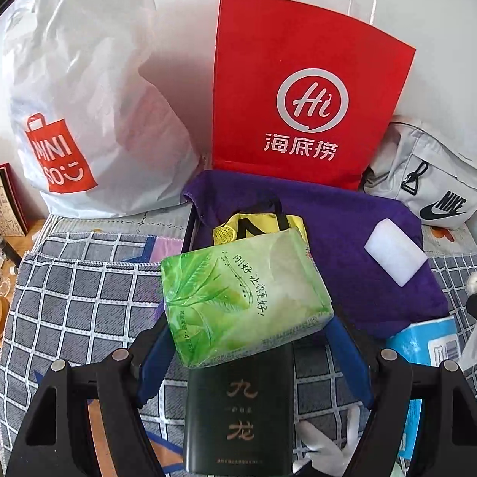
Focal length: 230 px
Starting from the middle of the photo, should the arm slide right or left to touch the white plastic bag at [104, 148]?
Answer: Left.
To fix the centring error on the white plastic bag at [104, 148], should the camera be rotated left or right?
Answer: Left.
